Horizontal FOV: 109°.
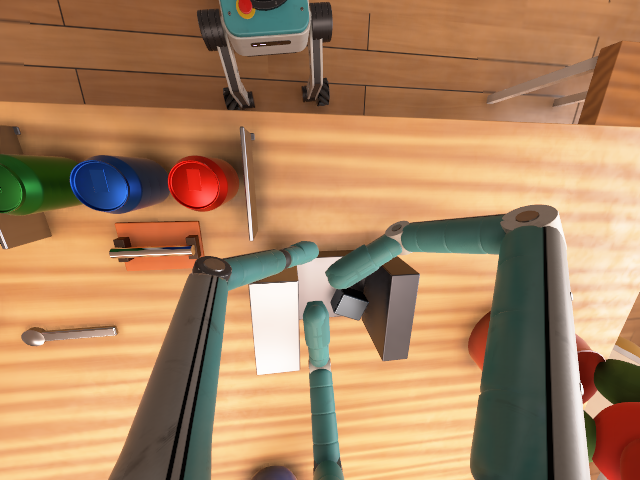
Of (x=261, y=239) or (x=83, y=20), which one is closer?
(x=261, y=239)

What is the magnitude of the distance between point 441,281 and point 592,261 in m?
0.36

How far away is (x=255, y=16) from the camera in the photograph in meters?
0.59

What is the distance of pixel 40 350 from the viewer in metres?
0.40

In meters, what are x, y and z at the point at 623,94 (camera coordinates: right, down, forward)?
(0.936, -0.449, 0.710)

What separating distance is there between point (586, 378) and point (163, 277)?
810mm

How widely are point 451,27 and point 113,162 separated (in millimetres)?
1398

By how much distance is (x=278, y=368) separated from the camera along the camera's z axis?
315mm

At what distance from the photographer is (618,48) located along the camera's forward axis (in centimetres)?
67.1

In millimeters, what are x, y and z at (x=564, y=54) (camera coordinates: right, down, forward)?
(1183, -898, 1114)

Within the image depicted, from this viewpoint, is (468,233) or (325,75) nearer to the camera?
(468,233)

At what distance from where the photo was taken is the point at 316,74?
2.526 feet

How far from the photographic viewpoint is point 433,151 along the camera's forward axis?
38.8cm

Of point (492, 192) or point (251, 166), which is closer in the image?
point (251, 166)

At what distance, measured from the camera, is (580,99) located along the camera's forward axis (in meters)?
1.07

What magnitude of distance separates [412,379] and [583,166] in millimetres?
554

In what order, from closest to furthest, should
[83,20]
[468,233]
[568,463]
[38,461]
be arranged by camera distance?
1. [568,463]
2. [468,233]
3. [38,461]
4. [83,20]

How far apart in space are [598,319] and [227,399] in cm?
89.4

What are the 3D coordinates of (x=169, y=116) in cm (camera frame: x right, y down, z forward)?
(-21.0, -17.3, 32.2)

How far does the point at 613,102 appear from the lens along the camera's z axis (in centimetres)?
71.3

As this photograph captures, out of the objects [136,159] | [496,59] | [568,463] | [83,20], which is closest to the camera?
[568,463]

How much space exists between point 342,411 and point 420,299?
325 millimetres

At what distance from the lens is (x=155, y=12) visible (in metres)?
0.86
